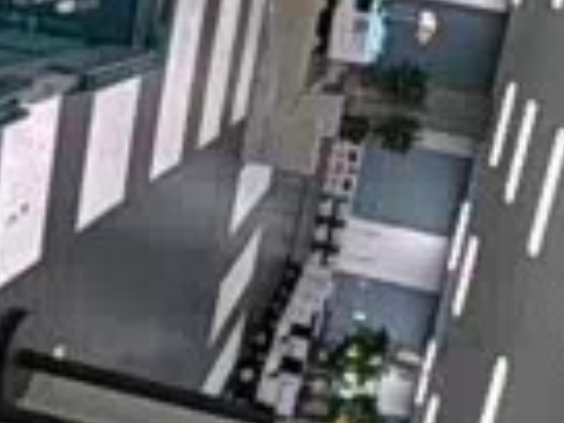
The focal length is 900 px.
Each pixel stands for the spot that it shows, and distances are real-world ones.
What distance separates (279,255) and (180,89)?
287.54 inches

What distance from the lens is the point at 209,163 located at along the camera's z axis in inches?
220.44

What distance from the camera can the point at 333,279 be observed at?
1324.6 cm

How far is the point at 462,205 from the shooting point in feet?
41.931

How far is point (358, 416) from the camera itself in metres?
10.917

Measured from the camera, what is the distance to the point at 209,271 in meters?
6.507

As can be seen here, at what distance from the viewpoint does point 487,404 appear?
367.66 inches

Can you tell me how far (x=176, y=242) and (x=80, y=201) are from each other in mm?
1897

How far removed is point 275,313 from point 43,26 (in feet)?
35.935

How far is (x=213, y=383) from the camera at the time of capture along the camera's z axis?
26.322ft

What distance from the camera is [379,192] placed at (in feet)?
42.608

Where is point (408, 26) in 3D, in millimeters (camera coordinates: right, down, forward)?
(1763, -2609, 12703)

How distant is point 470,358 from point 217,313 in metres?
4.483

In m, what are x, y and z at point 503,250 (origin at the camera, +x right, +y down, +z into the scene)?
(2.524, 0.444, 10.492)

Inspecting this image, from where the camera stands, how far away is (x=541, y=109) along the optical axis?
1017.6 centimetres

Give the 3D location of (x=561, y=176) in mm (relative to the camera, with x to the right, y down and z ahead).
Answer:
(2539, -329, 8346)
